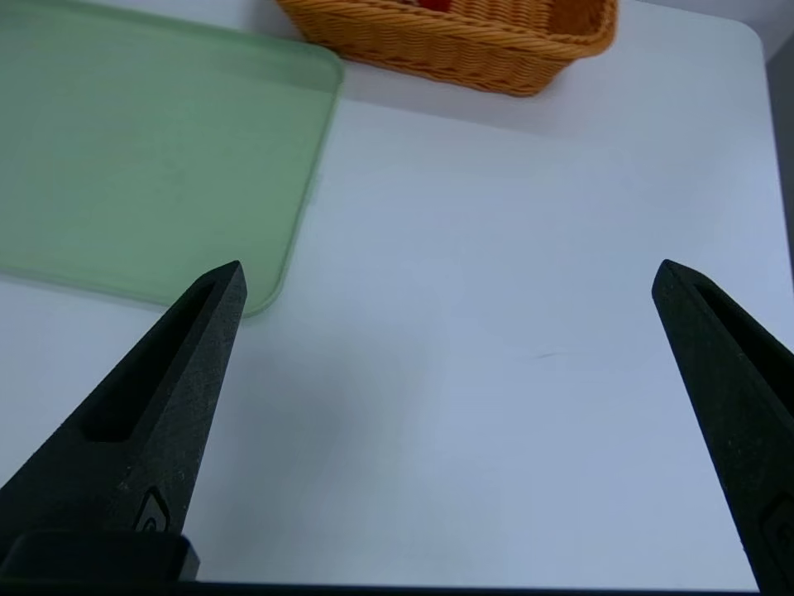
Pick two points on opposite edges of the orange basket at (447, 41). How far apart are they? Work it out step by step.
True size ≈ 23.6 cm
Opposite edges: (327, 48), (607, 48)
Size in the image = 607 - 327 = 280 px
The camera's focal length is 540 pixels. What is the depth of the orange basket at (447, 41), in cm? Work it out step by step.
Distance from the camera = focal length * true size / size in the image = 540 * 23.6 / 280 = 45.5 cm
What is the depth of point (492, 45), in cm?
40.6
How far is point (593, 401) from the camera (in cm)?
38.3
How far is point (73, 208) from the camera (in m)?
0.409
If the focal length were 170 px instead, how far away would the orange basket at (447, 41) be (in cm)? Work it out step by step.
Distance from the camera = focal length * true size / size in the image = 170 * 23.6 / 280 = 14.3 cm
